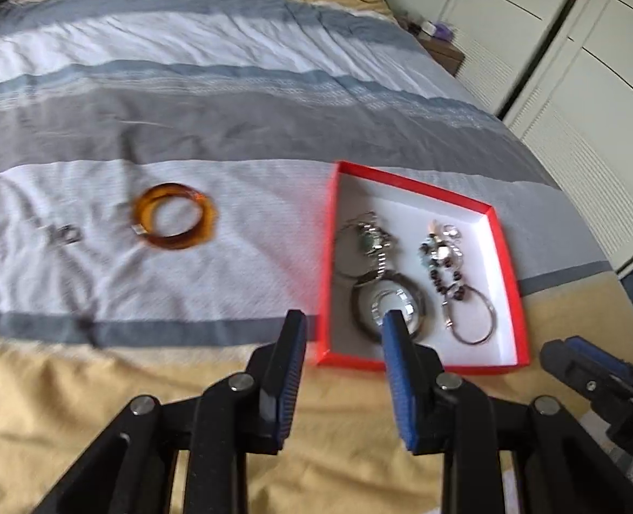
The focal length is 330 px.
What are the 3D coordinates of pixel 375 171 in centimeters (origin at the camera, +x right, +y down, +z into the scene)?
(6.3, -9.1, 34.2)

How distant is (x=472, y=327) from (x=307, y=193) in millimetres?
224

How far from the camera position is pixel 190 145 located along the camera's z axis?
34.7cm

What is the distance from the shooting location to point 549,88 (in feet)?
3.349

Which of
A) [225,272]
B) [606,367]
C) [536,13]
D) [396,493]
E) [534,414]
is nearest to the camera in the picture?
[534,414]

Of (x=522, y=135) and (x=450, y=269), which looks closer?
(x=450, y=269)

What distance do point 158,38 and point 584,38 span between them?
4.887ft

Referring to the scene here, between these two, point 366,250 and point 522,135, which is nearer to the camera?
point 366,250

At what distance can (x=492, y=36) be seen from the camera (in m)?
1.240

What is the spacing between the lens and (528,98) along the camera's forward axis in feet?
3.748

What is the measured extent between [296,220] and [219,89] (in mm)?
264

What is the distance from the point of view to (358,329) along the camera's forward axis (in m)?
0.279

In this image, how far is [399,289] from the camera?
314mm

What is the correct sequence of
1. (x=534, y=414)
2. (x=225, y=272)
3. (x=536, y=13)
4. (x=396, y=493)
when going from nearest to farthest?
1. (x=534, y=414)
2. (x=396, y=493)
3. (x=225, y=272)
4. (x=536, y=13)

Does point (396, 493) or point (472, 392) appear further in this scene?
point (396, 493)

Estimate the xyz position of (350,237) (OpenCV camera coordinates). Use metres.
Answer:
(0.034, -0.020, 0.330)

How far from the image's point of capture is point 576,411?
26.4cm

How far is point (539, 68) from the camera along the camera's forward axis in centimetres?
104.3

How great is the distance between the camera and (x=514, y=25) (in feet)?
3.559

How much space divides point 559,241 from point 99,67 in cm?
81.0

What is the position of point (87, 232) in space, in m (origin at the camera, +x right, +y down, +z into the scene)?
(-0.215, -0.018, 0.256)

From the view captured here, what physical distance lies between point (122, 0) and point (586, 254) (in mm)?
1299

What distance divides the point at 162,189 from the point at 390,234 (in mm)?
243
